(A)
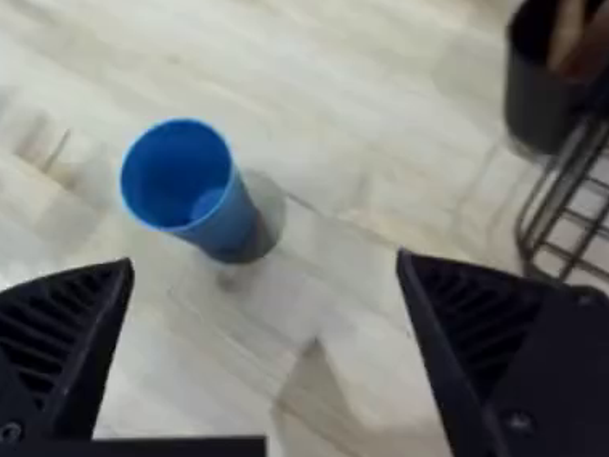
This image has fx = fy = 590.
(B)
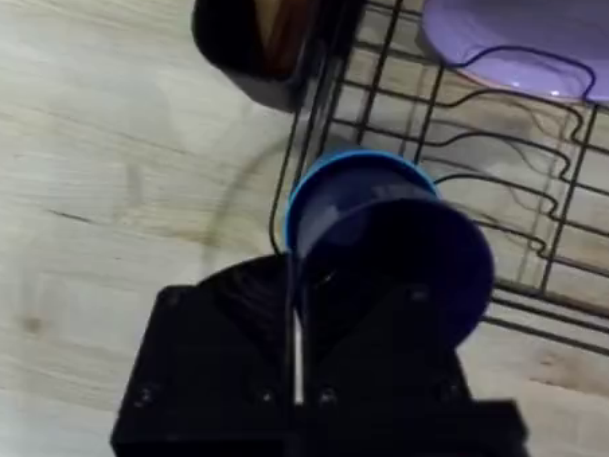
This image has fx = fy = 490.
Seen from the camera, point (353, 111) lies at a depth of 34.9 cm.
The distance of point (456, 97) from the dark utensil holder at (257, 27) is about 16.0 cm.
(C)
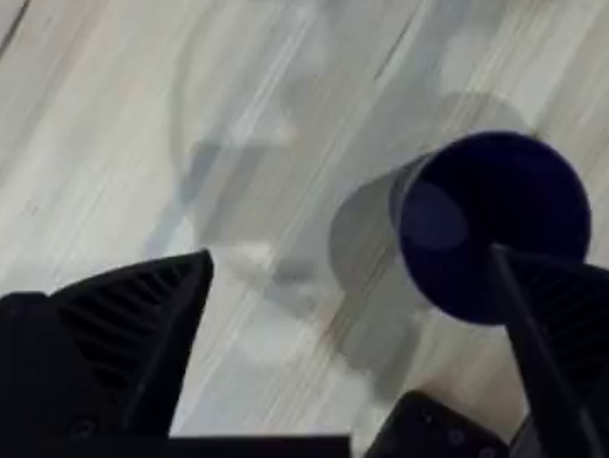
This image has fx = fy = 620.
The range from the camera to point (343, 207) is 33.4 cm.
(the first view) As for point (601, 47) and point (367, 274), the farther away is point (367, 274).
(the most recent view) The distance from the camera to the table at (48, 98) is 32.5 cm.
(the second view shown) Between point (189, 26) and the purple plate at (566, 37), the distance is 24.4 cm.
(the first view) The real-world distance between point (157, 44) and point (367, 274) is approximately 28.1 cm.
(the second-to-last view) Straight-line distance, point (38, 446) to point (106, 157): 22.1 cm.
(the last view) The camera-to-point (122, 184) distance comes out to 33.1 cm.
